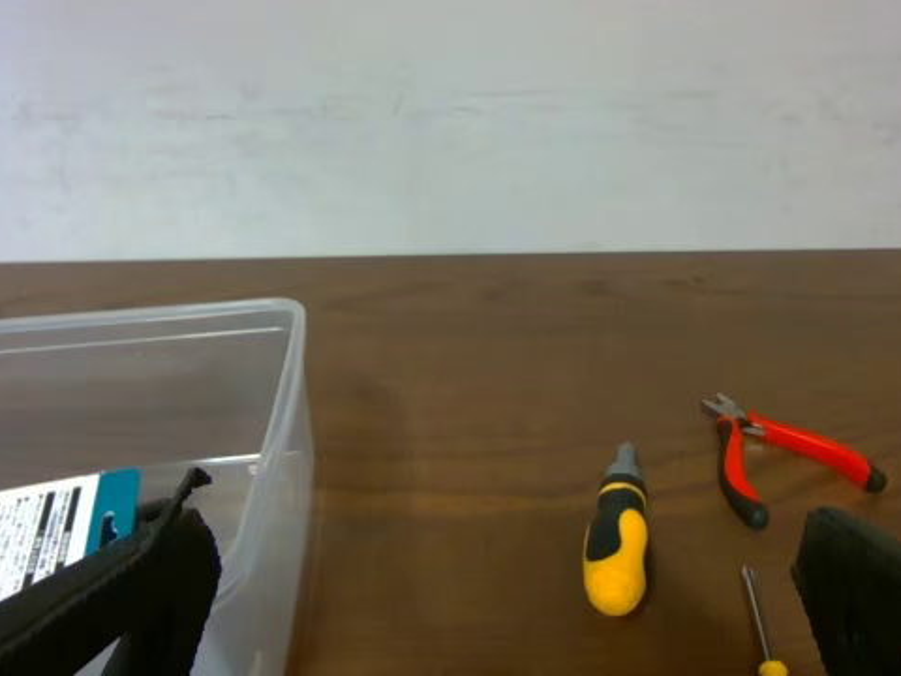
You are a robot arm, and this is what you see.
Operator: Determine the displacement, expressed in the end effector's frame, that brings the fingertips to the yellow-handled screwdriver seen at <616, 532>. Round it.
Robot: Right 2 in, down 5 in, forward 6 in.
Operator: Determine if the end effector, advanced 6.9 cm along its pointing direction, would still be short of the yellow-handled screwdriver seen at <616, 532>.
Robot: Yes.
